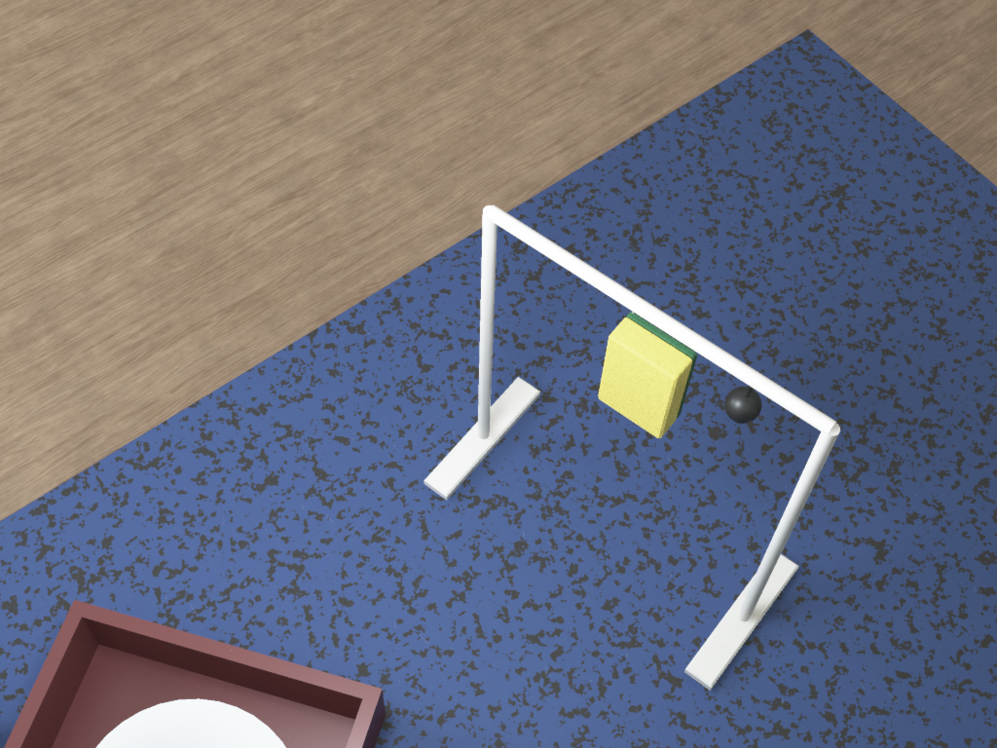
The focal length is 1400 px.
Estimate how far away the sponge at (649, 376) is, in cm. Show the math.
Real size ≈ 7.6 cm
Edges: (606, 348), (683, 399)
Size in the image = √((683 − 606)² + (399 − 348)²) = 92 px
Depth = focal length × real size ÷ size in the image = 1400 × 7.6 ÷ 92 = 115.7 cm
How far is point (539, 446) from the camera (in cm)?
147.9
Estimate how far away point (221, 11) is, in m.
2.700
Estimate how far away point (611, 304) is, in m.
1.574
